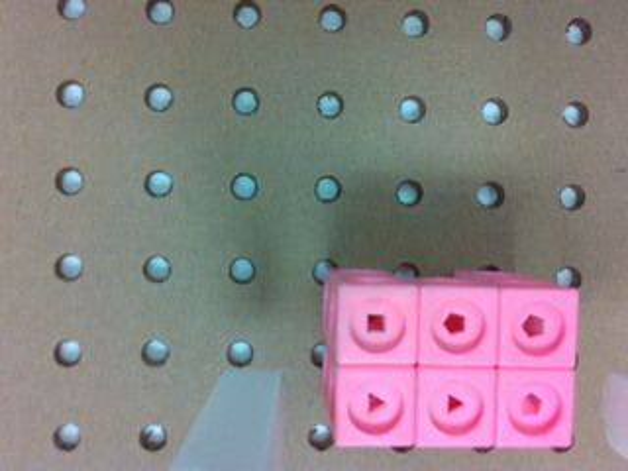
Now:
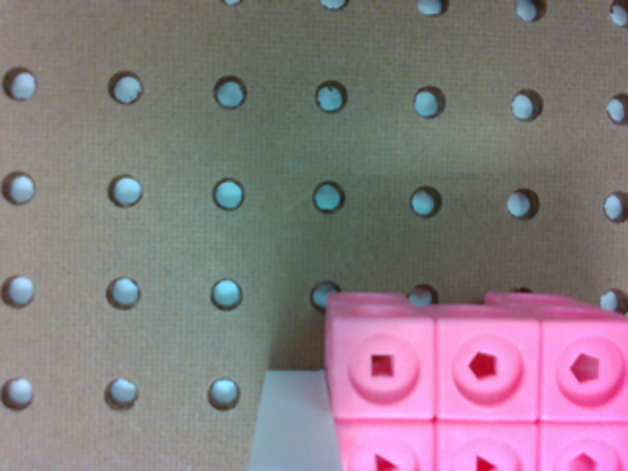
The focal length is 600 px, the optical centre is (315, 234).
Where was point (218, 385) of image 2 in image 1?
[235, 346]
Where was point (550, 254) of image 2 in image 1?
[514, 237]
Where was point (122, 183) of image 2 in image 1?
[156, 177]
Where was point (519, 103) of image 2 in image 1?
[488, 109]
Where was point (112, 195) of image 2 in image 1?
[148, 187]
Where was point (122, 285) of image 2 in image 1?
[156, 262]
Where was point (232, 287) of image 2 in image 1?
[247, 264]
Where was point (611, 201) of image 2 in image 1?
[566, 192]
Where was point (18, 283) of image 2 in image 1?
[69, 260]
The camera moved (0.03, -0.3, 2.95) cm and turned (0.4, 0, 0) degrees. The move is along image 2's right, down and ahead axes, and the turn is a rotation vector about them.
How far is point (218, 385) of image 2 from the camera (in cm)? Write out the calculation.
Same point in image 1: (235, 346)
Lens distortion: small
Corrected for the turn = (235, 346) rotated by (-0.4, 0, 0) degrees = (235, 350)
Disparity in y = 350 - 385 = -35 px
Pixels from centre = 350 - 234 = 116 px
Depth = (focal length * move down - pixels from centre * move ahead) / disparity = (600 * (-0.3) - 116 * 2.95) / (-35) = (-180 - 342.2) / (-35) = -522.2 / (-35) = 14.9 cm
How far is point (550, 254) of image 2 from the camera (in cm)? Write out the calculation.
Same point in image 1: (514, 237)
Lens distortion: small
Corrected for the turn = (514, 237) rotated by (-0.4, 0, 0) degrees = (514, 241)
Disparity in x = 514 - 550 = -36 px
Pixels from centre = 514 - 315 = 199 px
Depth = (focal length * move right - pixels from centre * move ahead) / disparity = (600 * 0.03 - 199 * 2.95) / (-36) = (18 - 587.05) / (-36) = -569.05 / (-36) = 15.8 cm
